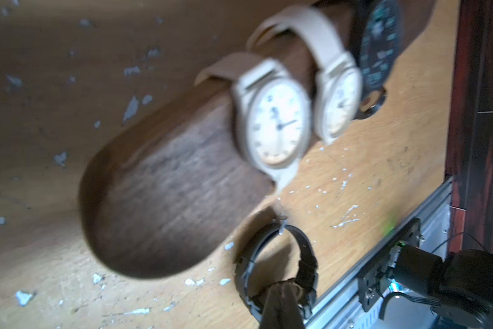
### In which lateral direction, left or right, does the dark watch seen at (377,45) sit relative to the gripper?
Right.

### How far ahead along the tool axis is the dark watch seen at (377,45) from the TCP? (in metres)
Around 0.06 m.

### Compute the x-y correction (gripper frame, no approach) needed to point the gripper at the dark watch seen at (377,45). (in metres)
Right by 0.05 m, up by 0.10 m.

